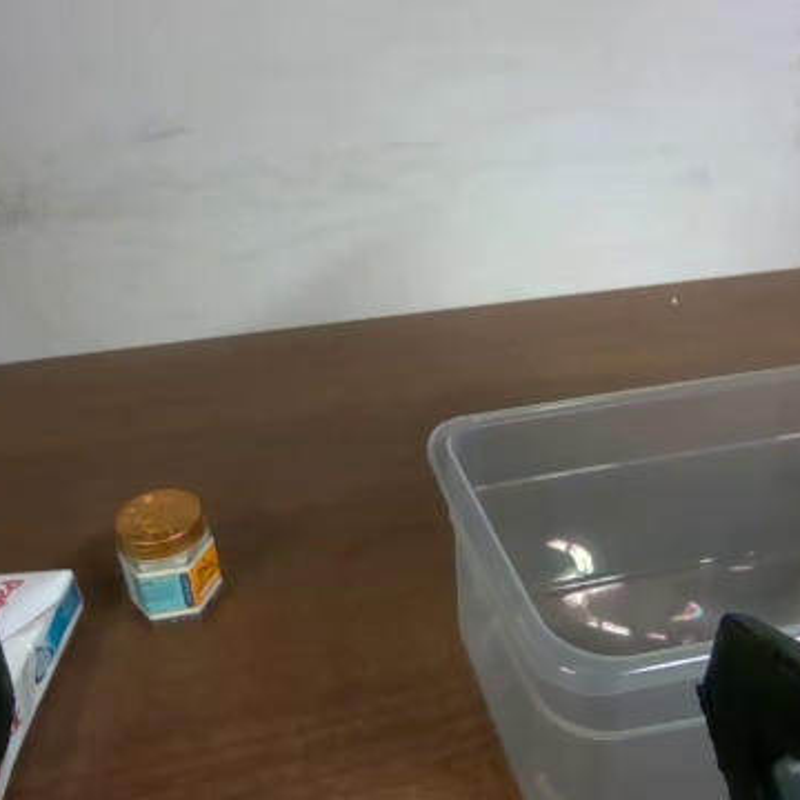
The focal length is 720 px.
I'm about to grab the jar near <167, 554>. How wide is it?
Around 40 mm across.
Figure out the length of the jar near <167, 554>.
My estimate is 59 mm.
Depth reading at the jar near <167, 554>?
Close to 318 mm.
